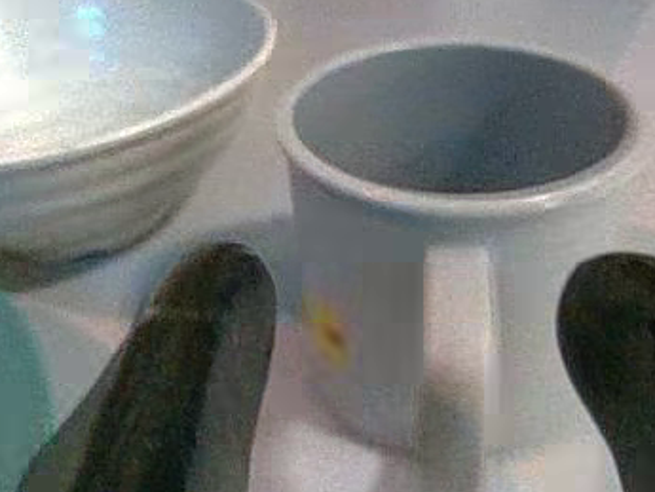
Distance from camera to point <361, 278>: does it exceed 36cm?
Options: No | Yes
No

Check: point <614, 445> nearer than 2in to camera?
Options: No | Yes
No

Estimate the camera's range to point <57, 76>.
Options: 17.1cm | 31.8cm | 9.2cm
31.8cm

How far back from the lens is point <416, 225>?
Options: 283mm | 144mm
144mm

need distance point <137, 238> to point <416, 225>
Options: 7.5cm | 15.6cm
15.6cm

